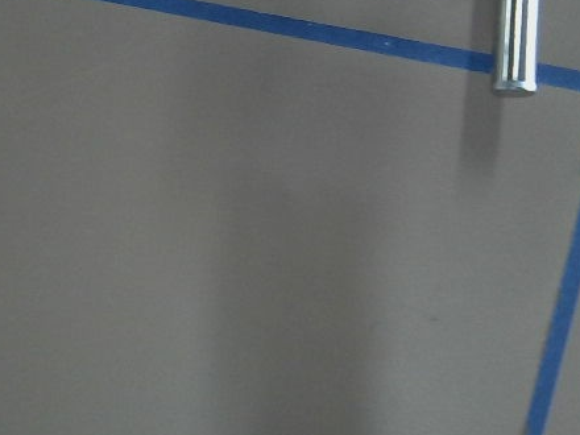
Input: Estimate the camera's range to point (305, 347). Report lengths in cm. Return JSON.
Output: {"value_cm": 34.8}
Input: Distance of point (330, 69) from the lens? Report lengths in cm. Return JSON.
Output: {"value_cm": 32.6}
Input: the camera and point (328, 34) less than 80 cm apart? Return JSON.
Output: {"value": true}
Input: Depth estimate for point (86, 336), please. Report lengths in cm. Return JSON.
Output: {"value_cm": 37.1}
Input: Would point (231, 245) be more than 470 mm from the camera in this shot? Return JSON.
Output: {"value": false}
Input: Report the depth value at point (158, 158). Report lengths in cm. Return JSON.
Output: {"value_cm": 34.9}
